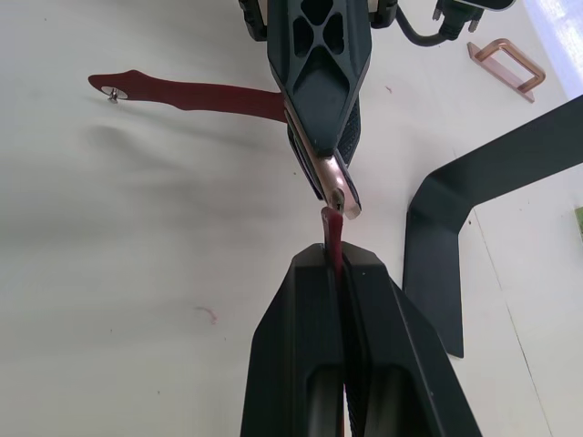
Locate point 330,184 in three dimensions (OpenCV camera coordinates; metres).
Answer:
(0.009, -0.007, 0.086)

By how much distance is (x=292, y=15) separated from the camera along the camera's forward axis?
9.2cm

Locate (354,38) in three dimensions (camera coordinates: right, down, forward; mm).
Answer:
(16, -44, 90)

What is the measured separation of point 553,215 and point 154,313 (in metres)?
0.42

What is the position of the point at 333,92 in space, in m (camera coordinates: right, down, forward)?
(0.011, -0.031, 0.091)

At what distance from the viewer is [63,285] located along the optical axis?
0.13 metres

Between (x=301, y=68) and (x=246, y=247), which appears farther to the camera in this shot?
(x=246, y=247)

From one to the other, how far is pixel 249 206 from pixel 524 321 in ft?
0.80

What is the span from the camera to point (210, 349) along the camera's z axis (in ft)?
0.48

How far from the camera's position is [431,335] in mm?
65

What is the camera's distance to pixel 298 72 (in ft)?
0.30

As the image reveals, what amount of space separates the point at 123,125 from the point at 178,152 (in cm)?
2.7

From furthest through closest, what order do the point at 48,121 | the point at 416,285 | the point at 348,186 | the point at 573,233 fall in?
the point at 573,233 > the point at 416,285 > the point at 48,121 > the point at 348,186

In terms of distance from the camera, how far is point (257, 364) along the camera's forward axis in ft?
0.20

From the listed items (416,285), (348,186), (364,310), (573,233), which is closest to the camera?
(364,310)

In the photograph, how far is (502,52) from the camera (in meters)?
0.46

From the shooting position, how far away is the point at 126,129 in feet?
0.53

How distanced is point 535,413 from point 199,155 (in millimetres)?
281

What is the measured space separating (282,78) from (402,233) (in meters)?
0.18

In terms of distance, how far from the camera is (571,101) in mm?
166

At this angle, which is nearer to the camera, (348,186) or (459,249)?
(348,186)

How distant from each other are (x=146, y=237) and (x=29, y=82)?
81 millimetres

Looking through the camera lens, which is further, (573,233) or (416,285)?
(573,233)
